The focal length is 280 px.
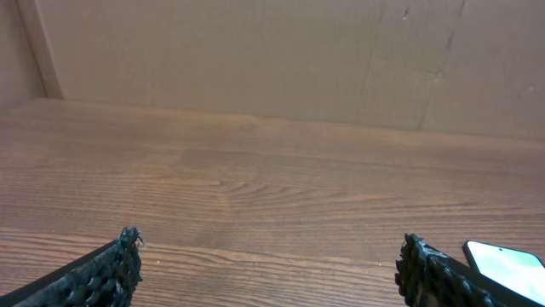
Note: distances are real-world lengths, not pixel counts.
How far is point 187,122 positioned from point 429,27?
0.509m

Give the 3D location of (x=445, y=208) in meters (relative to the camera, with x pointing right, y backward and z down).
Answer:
(0.244, -0.388, 0.077)

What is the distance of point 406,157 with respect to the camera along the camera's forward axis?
19.99 inches

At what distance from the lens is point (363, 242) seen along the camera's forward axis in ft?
1.058

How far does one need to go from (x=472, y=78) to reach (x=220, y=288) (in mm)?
620

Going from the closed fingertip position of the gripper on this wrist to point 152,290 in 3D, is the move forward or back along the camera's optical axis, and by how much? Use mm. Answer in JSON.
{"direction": "forward", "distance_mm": 159}

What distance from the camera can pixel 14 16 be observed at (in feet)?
1.880

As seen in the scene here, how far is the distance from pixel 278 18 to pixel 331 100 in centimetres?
19.9

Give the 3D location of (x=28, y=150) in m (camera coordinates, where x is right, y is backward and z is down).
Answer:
(-0.396, -0.442, -0.005)

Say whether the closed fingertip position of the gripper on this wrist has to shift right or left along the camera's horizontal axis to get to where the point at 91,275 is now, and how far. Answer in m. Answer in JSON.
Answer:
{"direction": "left", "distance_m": 0.045}

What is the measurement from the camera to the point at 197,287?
0.853 feet

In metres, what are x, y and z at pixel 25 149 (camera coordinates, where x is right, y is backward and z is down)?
(-0.401, -0.444, -0.007)

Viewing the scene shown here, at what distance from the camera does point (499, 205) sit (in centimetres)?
40.2

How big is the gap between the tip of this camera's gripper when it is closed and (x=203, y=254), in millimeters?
223

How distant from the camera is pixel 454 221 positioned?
366 mm

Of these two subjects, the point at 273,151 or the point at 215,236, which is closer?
the point at 215,236

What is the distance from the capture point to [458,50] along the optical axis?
1.773 ft

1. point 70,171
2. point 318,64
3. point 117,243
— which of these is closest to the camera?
point 117,243

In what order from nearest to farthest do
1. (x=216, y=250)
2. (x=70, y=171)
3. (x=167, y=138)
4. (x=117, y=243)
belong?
(x=117, y=243) → (x=216, y=250) → (x=70, y=171) → (x=167, y=138)

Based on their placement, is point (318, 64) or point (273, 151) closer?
point (273, 151)

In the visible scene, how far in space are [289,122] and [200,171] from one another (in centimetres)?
25.3

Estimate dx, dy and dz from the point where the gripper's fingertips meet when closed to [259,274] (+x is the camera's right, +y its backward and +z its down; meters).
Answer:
(-0.013, -0.182, 0.087)

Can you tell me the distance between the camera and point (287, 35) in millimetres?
543

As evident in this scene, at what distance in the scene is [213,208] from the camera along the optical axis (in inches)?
13.99

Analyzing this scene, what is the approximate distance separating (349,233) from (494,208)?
0.235 m

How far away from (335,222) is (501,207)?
25.8 centimetres

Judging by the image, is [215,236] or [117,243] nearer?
[117,243]
